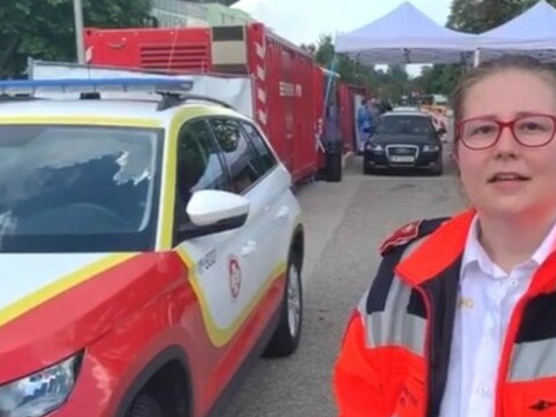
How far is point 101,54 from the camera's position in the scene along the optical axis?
1311cm

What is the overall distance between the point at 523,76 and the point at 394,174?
19.8m

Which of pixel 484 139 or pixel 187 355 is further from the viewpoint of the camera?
pixel 187 355

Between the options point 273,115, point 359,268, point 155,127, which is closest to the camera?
point 155,127

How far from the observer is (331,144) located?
66.9 feet

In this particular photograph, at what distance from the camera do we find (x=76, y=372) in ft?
8.86

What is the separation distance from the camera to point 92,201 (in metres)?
3.80

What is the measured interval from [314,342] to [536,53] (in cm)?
1417

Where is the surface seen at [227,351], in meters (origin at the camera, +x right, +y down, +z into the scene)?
(-0.23, 0.64, 4.16)

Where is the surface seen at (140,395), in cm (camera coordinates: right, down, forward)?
(-46, 63, 312)

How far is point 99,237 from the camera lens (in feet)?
11.7

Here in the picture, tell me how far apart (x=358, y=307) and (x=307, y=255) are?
8.15m

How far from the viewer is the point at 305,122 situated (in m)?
17.1

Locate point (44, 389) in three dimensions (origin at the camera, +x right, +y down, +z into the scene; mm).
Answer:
(-645, 502, 2590)

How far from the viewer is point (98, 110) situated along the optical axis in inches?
172

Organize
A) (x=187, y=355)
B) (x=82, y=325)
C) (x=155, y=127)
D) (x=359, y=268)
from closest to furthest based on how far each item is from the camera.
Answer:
(x=82, y=325), (x=187, y=355), (x=155, y=127), (x=359, y=268)

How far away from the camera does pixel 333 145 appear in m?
20.3

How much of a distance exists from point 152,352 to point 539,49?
15.8 meters

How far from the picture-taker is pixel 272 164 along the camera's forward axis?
20.0 ft

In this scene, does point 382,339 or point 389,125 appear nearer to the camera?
point 382,339

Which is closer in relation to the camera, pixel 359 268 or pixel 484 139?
pixel 484 139

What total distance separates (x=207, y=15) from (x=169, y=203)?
196ft

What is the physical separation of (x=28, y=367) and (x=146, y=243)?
1037 millimetres
